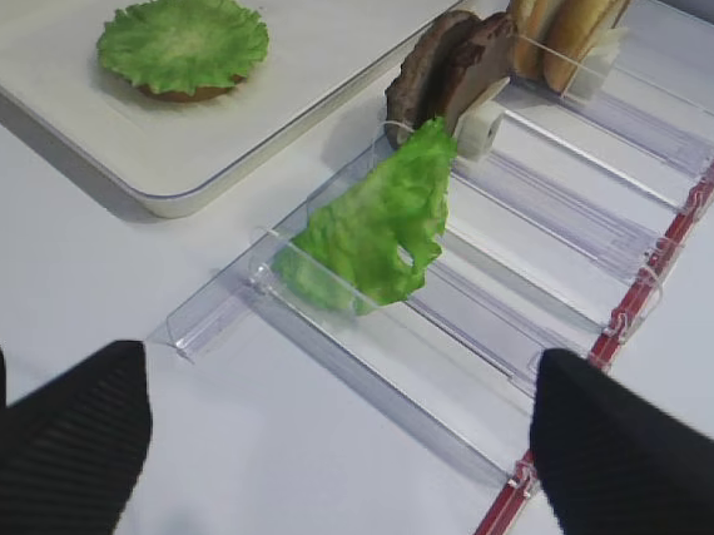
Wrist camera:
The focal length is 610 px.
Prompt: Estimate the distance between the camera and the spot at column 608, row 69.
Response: Depth: 41.6 cm.

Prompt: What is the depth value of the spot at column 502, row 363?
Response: Depth: 32.1 cm.

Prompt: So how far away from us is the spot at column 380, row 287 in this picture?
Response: I'd say 29.5 cm.

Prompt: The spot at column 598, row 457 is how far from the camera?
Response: Somewhere near 9.8 cm.

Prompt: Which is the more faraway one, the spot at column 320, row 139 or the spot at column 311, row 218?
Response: The spot at column 320, row 139, by depth.

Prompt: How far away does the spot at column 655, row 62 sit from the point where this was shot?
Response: About 48.8 cm.

